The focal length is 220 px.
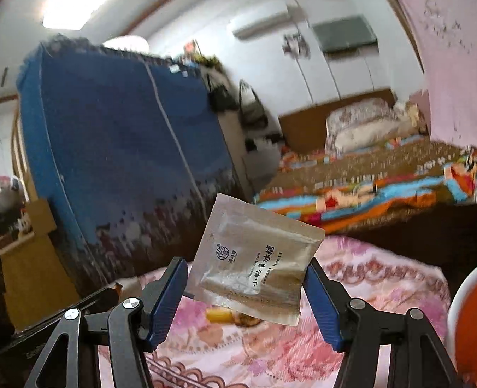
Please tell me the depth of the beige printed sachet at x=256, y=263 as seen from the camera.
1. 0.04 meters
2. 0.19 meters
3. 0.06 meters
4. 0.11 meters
4
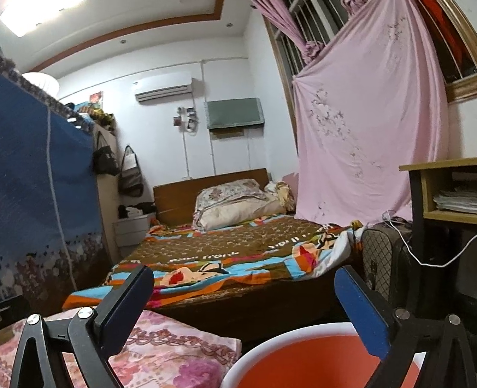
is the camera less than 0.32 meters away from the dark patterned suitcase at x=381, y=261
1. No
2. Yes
1
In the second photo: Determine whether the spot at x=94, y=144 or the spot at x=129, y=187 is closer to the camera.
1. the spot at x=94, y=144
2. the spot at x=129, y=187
1
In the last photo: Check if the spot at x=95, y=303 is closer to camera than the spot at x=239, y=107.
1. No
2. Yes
2
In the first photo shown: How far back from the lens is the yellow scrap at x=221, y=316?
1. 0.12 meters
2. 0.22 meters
2
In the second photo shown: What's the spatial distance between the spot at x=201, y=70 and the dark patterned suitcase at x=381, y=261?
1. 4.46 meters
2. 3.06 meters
2
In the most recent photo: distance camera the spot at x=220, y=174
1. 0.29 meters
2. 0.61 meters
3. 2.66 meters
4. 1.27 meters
3
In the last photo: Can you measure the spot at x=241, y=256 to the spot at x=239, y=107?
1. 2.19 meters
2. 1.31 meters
1
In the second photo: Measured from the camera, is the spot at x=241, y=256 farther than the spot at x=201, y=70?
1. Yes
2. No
2
